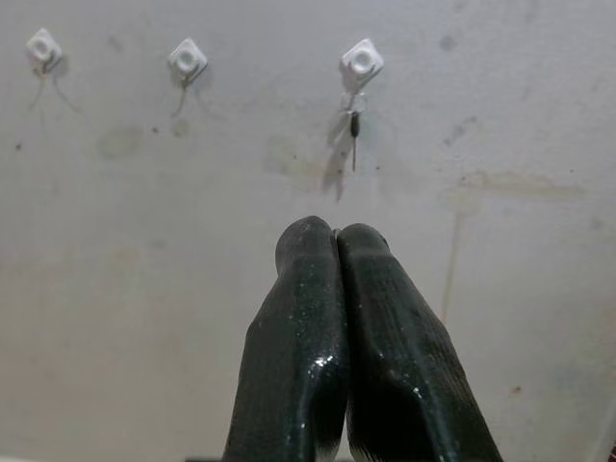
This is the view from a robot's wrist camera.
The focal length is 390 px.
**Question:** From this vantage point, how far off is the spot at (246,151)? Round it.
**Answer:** That's 57 centimeters.

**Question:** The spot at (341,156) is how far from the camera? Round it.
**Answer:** Somewhere near 55 centimeters.

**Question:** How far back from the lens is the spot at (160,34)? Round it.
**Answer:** The spot at (160,34) sits about 53 centimeters away.

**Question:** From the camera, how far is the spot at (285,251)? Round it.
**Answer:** The spot at (285,251) sits about 8 centimeters away.

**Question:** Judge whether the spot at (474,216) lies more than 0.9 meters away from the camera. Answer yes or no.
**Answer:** No.

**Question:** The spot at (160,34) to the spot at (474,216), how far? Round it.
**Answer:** It comes to 50 centimeters.

